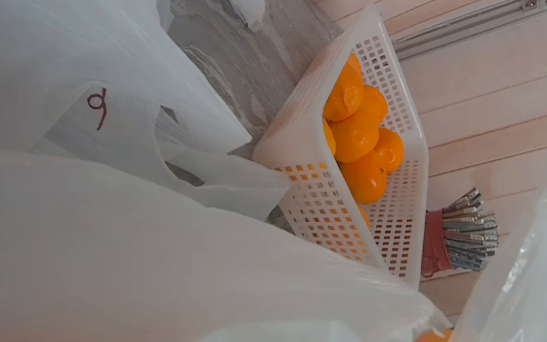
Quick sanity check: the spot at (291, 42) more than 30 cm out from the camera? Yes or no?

Yes

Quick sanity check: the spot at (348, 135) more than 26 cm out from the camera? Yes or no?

Yes

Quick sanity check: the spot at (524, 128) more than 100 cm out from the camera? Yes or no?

No

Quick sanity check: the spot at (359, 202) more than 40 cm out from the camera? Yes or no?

Yes

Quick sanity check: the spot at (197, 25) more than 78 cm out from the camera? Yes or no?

No

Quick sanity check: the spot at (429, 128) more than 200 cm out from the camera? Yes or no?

No

